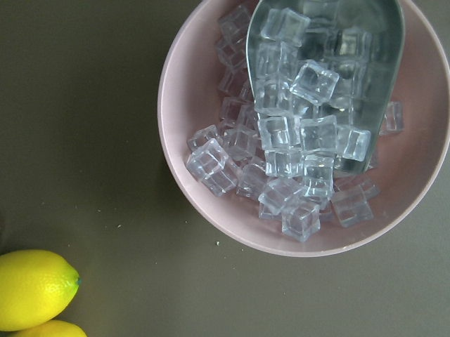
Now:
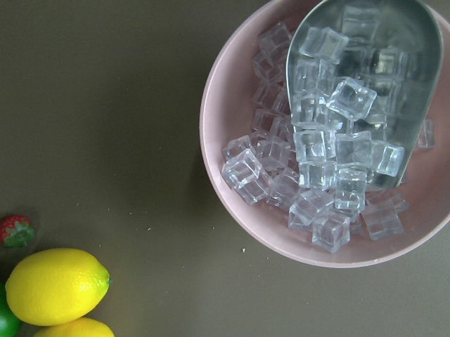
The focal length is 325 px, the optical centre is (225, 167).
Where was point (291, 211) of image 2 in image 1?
[260, 201]
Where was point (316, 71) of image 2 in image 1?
[277, 55]
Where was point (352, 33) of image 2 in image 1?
[314, 14]
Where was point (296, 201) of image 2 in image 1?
[264, 191]
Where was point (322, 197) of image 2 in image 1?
[290, 185]
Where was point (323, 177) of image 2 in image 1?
[289, 164]
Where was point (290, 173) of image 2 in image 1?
[258, 162]
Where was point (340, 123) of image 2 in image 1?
[305, 108]
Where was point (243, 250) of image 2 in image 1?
[217, 243]
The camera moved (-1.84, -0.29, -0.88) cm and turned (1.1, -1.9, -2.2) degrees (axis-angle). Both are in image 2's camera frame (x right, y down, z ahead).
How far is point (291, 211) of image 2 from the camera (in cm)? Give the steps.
Match in image 1: (260, 201)
Lens distortion: small
With the camera's turn undone = (260, 201) rotated by (-1.1, 1.9, 2.2) degrees = (270, 209)
Parallax in x = 270 - 291 = -21 px
Pixels from centre = 270 - 225 = 45 px
Depth = (focal length · move right - pixels from centre · move ahead) / parallax = (325 · (-1.84) - 45 · (-0.88)) / (-21) = (-598 - (-39.6)) / (-21) = -558.4 / (-21) = 26.6 cm
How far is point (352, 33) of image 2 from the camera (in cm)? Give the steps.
Match in image 1: (314, 14)
Lens distortion: small
With the camera's turn undone = (314, 14) rotated by (-1.1, 1.9, 2.2) degrees = (331, 24)
Parallax in x = 331 - 352 = -21 px
Pixels from centre = 331 - 225 = 106 px
Depth = (focal length · move right - pixels from centre · move ahead) / parallax = (325 · (-1.84) - 106 · (-0.88)) / (-21) = (-598 - (-93.28)) / (-21) = -504.72 / (-21) = 24.0 cm
